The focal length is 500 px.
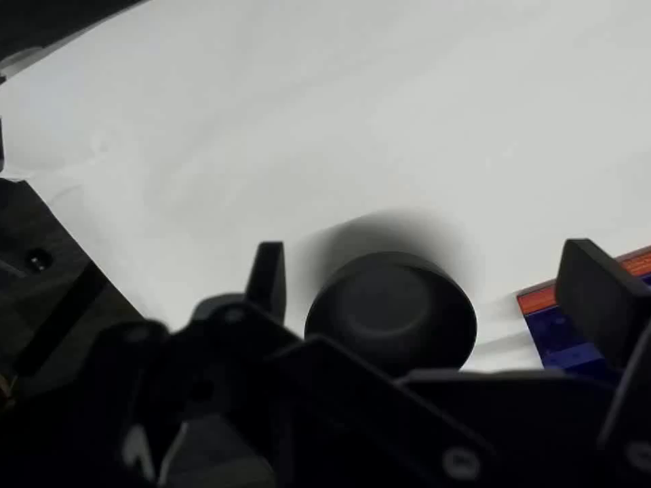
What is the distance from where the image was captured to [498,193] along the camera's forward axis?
19.06 inches

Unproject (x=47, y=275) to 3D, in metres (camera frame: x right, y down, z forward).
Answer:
(-0.870, 0.099, 1.601)

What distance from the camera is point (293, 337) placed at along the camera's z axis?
10.0 centimetres

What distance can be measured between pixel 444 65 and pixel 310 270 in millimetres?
251

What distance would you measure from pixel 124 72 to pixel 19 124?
11.9 centimetres

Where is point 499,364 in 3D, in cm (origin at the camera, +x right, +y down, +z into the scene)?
(20.8, 14.5, 58.4)

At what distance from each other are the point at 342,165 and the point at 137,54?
20.8 centimetres

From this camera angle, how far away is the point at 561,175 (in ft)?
1.534

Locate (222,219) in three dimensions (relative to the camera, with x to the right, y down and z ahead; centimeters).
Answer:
(-10.9, -2.6, 53.2)

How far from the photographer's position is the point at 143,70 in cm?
45.8

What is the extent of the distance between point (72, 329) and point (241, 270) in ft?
4.677

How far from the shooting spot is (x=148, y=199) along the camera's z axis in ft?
1.729

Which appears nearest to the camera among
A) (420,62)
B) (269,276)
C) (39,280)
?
(269,276)

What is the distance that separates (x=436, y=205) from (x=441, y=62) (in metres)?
0.137

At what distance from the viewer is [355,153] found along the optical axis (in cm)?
48.1

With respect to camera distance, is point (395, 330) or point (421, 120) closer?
point (421, 120)

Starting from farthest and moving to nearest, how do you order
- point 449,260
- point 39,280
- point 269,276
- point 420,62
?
1. point 39,280
2. point 449,260
3. point 420,62
4. point 269,276

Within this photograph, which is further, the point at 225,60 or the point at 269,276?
the point at 225,60

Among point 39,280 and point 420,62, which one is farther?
point 39,280

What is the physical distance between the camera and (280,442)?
0.325ft

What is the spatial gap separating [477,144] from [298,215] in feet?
0.628

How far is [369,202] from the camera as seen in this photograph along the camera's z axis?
50.4 centimetres

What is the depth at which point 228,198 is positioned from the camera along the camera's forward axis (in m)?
0.520
